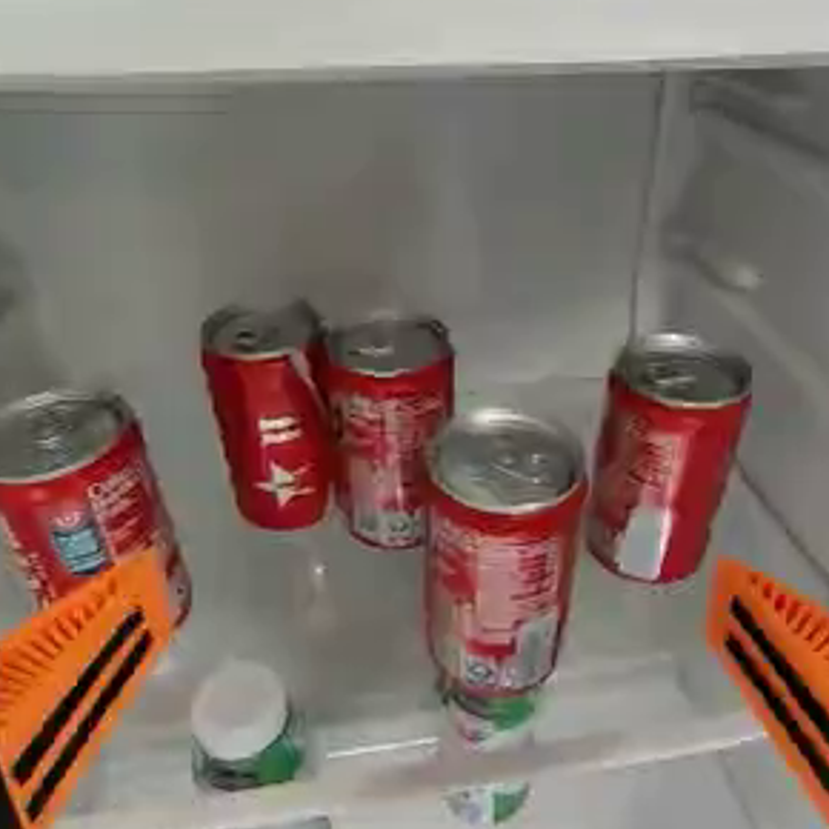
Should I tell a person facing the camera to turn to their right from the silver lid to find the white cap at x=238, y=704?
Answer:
yes
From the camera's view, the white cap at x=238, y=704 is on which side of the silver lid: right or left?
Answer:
left
